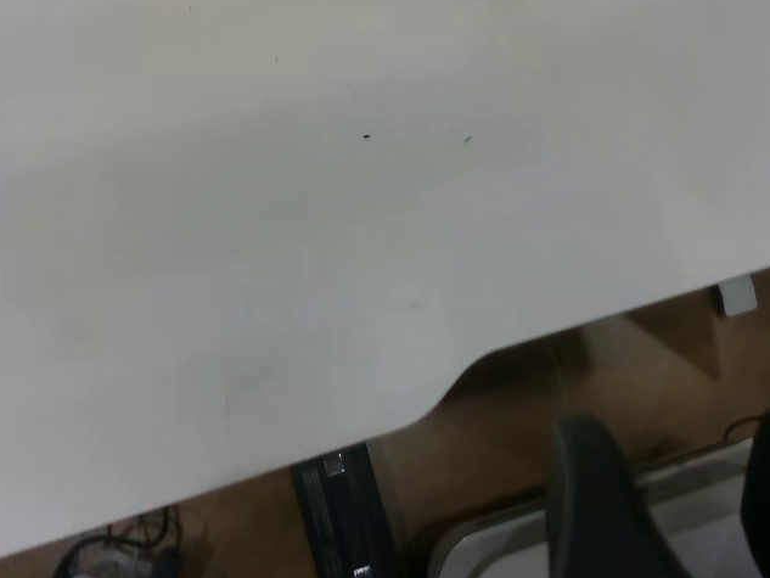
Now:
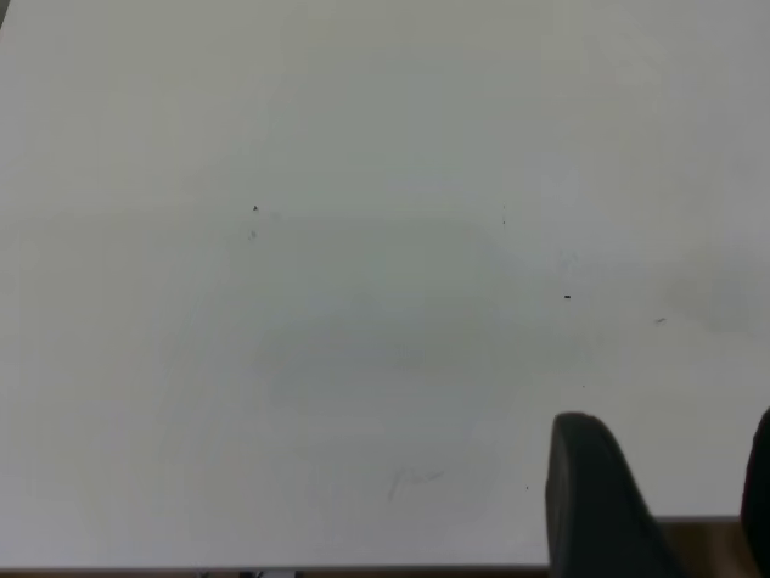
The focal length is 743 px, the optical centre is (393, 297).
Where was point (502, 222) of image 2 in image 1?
[273, 60]
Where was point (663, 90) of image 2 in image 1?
out of view
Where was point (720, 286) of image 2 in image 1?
[522, 85]
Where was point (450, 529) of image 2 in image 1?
[298, 424]
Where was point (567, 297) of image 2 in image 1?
[365, 138]
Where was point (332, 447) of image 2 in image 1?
[148, 376]
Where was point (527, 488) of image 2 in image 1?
[366, 359]
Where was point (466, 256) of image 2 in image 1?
[241, 114]
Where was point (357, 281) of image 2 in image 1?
[119, 176]
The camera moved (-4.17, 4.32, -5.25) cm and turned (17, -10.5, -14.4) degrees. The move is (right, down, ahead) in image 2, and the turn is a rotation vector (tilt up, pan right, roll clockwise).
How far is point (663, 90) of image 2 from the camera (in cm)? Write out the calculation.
Same point in image 1: out of view, so can't triangulate
Depth by eye ≈ 54.1 cm
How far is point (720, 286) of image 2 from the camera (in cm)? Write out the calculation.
Same point in image 1: (522, 85)
Lens distortion: small
With the camera's turn undone = (522, 85) rotated by (-17, 10.5, 14.4) degrees = (684, 361)
Disparity in y = 361 - 286 = 75 px
Pixels from centre = 361 - 297 = 64 px
Depth = (focal length · move down - pixels from centre · move ahead) / disparity = (743 · 4.32 - 64 · (-5.25)) / 75 = (3209.76 - (-336)) / 75 = 3545.76 / 75 = 47.3 cm
